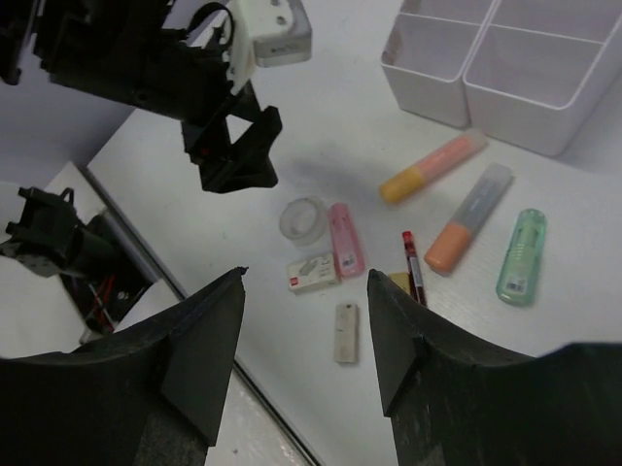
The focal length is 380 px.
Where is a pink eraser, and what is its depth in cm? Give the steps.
Position in the image: (346, 245)
Opposite edges: (332, 243), (357, 236)
Apparent size = √((357 - 332)² + (243 - 236)²) = 26 px
Actual size ≈ 2.7 cm
Depth = focal length × actual size / apparent size = 380 × 2.7 / 26 = 39.5 cm
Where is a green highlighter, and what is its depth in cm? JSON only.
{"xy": [521, 266], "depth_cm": 31.2}
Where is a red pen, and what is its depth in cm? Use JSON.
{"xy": [415, 277], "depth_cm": 35.2}
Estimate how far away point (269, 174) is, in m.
0.37
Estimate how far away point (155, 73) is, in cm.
26.5
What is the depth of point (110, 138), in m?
0.70
